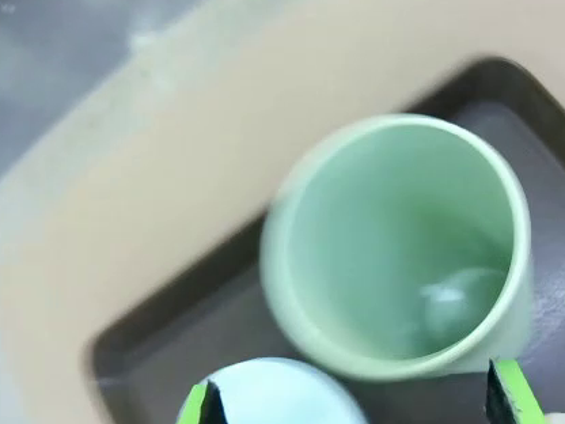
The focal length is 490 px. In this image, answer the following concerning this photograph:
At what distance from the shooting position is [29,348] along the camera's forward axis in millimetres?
365

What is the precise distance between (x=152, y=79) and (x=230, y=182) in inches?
46.88

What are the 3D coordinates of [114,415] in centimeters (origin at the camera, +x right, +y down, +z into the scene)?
(-12.6, 14.9, 33.1)

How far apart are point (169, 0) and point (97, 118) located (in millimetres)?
459

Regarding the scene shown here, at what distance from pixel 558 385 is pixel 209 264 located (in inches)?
9.76

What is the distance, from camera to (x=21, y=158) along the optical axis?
59.18 inches

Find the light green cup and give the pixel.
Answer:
[402,242]

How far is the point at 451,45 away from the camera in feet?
1.109

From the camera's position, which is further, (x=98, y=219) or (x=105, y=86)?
(x=105, y=86)

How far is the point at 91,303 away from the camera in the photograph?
1.171 feet

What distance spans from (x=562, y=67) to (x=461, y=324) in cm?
20.6

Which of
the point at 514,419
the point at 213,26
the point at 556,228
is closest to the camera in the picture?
the point at 514,419

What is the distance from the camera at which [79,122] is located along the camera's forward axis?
4.770 ft

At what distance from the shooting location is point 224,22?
142.2 centimetres

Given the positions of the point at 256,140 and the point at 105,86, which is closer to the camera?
the point at 256,140

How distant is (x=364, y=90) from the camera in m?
0.345

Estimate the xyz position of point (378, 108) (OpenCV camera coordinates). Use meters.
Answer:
(0.067, -0.074, 0.339)

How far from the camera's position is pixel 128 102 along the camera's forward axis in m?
1.421
